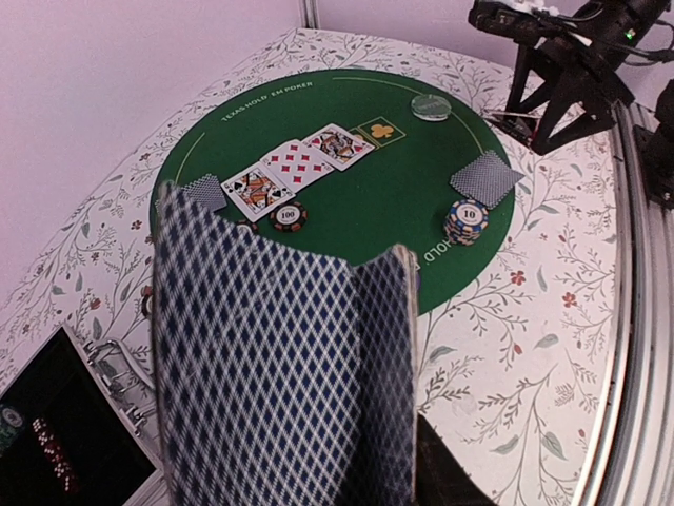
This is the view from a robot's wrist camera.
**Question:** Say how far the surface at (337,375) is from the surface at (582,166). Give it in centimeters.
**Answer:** About 51.3 centimeters.

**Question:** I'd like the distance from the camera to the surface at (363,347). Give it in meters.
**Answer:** Somewhere near 0.085 meters.

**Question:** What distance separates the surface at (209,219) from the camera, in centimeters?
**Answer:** Looks like 6.2 centimeters.

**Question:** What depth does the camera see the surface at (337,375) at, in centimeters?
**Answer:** The surface at (337,375) sits about 7.9 centimeters away.

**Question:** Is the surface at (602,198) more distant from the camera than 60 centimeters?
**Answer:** no

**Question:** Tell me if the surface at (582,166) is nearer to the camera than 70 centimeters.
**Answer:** yes

